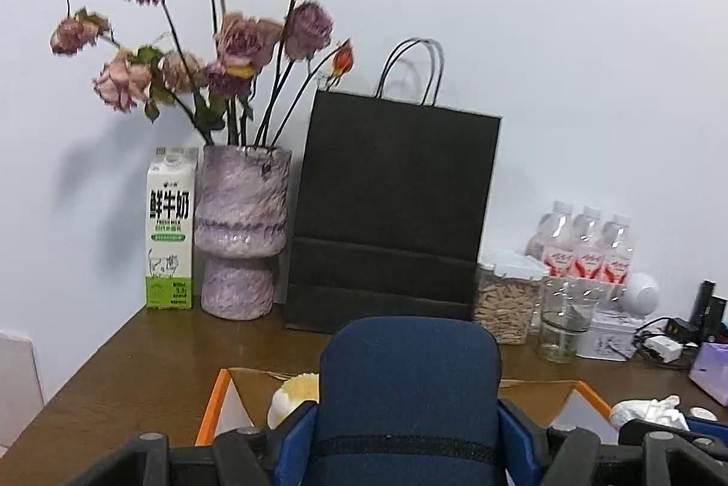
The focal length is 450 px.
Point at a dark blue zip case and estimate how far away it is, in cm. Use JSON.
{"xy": [409, 407], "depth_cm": 13.0}
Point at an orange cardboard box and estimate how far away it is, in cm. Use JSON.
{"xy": [221, 395], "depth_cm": 30.3}
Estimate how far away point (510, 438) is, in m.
0.123
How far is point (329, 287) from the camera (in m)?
0.603
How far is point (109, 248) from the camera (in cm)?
65.0
